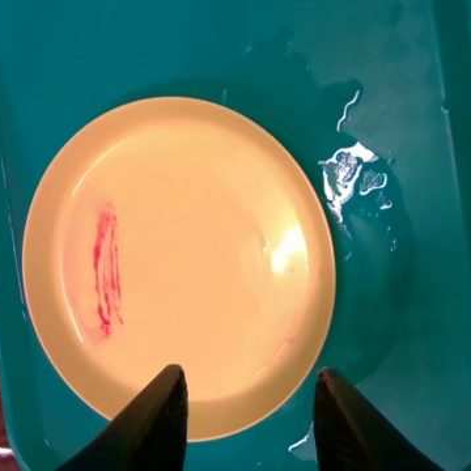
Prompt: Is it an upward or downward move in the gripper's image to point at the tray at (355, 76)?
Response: up

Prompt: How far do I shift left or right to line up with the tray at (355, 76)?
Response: right 5.4 cm

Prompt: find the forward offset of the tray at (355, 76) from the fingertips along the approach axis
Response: 16.2 cm

